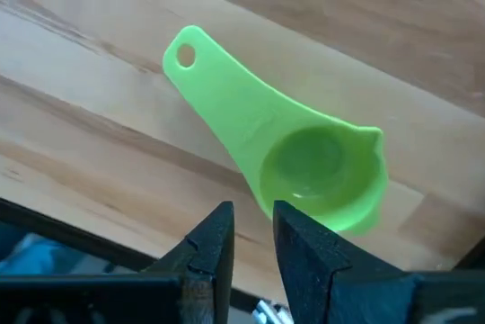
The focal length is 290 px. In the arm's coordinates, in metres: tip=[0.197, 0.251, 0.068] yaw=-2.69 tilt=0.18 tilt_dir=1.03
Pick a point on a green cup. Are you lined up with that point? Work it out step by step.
Green cup: pixel (295, 153)
Where the gripper would land: (263, 161)
Gap right in the image ≈ 0.016 m
Gap up in the image ≈ 0.003 m
Image right, in the arm's axes = (cos(yaw), sin(yaw)) = (cos(-2.69), sin(-2.69)) = (-0.900, -0.436)
Image up, in the arm's axes = (-sin(yaw), cos(yaw)) = (0.436, -0.900)
Move = gap right · image right + gap up · image up = 0.016 · (-0.900, -0.436) + 0.003 · (0.436, -0.900) = (-0.013, -0.010) m
Goal = tip + move = (0.197, 0.251) + (-0.013, -0.010) = (0.184, 0.241) m
Length of the move = √((-0.013)² + (-0.010)²) = 0.016 m
Lined up (within 0.02 m)? 0.016 < 0.02, so yes
